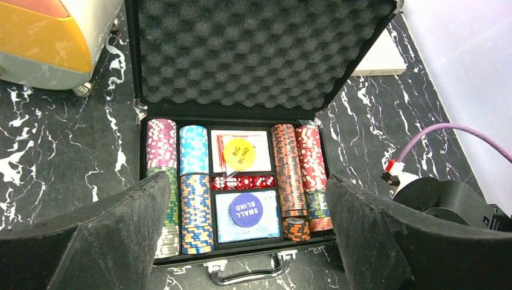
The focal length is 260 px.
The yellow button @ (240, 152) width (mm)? From the image, the width of the yellow button @ (240, 152) is estimated at 50 mm.
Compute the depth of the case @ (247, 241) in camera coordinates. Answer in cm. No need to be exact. The distance from the camera to the case @ (247, 241) is 36 cm.
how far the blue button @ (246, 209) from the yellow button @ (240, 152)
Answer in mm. The blue button @ (246, 209) and the yellow button @ (240, 152) sit about 83 mm from each other.
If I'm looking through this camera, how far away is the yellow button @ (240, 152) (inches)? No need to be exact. Along the camera's viewing axis, the yellow button @ (240, 152) is 15 in out.
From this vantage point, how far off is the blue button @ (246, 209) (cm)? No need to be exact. Relative to the camera, the blue button @ (246, 209) sits at a depth of 36 cm.
